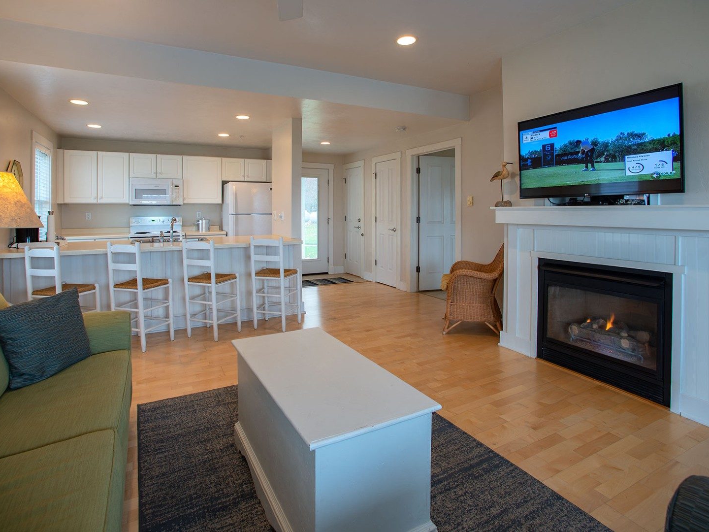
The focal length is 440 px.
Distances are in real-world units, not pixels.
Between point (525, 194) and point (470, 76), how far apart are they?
161cm

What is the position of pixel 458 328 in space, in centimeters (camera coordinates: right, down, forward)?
(104, 63, 446)

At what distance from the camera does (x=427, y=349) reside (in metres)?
3.75

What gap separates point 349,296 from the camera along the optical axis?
6167 mm

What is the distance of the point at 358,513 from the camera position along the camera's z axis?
1427 mm

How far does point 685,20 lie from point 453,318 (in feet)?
8.85

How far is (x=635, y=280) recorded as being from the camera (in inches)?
108

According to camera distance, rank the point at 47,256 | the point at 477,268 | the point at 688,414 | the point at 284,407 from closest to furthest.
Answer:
1. the point at 284,407
2. the point at 688,414
3. the point at 47,256
4. the point at 477,268

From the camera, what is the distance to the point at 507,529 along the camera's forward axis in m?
1.63

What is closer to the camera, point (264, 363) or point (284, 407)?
point (284, 407)

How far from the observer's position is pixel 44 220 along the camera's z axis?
5457 millimetres

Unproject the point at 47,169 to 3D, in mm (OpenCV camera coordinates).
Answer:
(-3893, -1218, 5547)

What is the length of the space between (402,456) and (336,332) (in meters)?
2.85

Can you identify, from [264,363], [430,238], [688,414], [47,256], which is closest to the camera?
[264,363]

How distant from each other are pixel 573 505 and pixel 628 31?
2774 mm

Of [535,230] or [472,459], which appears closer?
[472,459]

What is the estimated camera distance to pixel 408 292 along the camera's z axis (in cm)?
641

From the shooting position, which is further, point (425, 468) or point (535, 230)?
point (535, 230)

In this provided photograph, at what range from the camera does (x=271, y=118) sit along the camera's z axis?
505 centimetres

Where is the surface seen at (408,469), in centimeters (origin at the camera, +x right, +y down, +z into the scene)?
(19, 70, 152)

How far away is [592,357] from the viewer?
121 inches

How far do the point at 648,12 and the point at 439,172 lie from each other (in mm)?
3847

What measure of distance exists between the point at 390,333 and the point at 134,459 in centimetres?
261
